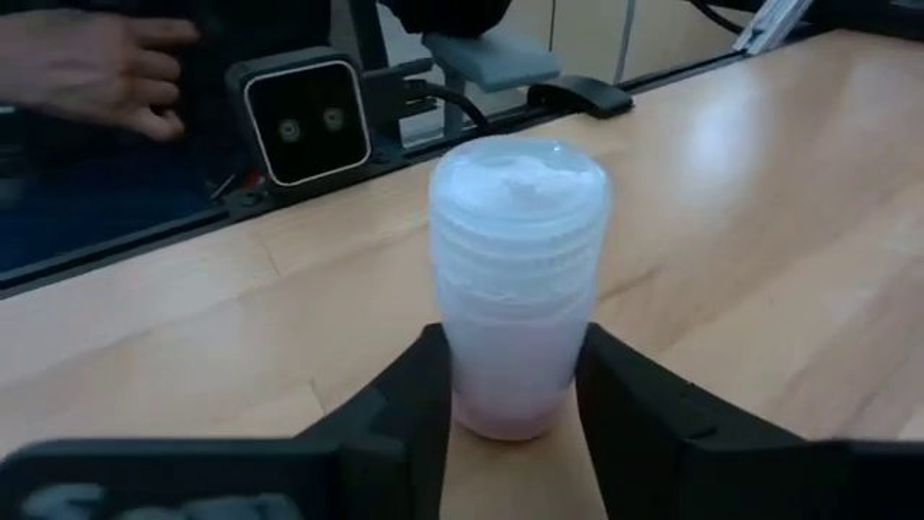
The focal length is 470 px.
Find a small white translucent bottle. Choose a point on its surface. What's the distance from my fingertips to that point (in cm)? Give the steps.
Where the fingertips would meet: pixel (510, 342), depth: about 10.9 cm
Small white translucent bottle: pixel (516, 289), depth: about 8.2 cm
Forward = object depth - fingertip depth = 8.2 - 10.9 = -2.7 cm
Right of the fingertips: about -0.2 cm
Down from the fingertips: about -1.4 cm
Straight-line distance = sqrt(forward^2 + right^2 + down^2) = sqrt((-2.7)^2 + (-0.2)^2 + (-1.4)^2) = 3.0 cm
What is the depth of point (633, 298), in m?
0.148
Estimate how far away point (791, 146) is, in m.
0.227
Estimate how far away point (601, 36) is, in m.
1.983
